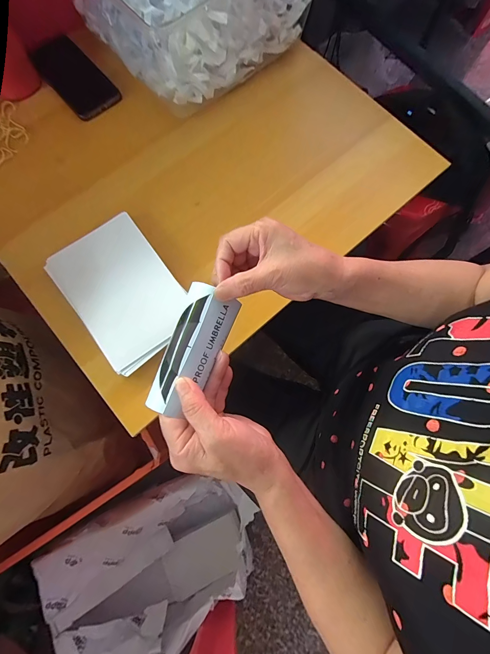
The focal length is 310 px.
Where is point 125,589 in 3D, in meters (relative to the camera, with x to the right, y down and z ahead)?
(-0.263, 0.578, 0.679)

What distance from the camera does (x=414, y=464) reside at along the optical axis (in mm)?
228

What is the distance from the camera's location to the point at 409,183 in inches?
18.31

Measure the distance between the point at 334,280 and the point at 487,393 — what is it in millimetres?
142

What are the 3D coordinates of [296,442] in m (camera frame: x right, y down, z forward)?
(0.079, 0.178, 0.475)

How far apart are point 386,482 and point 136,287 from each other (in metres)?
0.338

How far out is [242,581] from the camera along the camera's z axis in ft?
2.053

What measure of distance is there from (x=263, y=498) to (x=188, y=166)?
17.30 inches

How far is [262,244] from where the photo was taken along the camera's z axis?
0.276m

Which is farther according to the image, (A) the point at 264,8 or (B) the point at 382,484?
(A) the point at 264,8

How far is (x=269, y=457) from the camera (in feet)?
0.840

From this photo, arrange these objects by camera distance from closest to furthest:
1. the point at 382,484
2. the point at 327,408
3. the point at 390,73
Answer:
the point at 382,484 → the point at 327,408 → the point at 390,73

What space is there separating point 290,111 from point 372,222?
0.216 meters

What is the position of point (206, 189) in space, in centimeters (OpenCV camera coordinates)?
(-5.6, -20.2, 45.1)

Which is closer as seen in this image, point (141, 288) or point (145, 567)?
point (141, 288)

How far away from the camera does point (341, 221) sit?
46.6 cm

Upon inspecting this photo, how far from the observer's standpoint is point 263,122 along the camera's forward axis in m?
0.474

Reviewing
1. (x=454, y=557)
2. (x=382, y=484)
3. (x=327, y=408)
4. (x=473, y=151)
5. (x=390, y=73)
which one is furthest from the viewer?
(x=390, y=73)

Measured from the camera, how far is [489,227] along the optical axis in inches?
44.30

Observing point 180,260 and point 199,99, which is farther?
point 199,99

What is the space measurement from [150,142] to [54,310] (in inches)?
11.36

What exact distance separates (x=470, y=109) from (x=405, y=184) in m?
0.292

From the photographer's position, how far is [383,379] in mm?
313
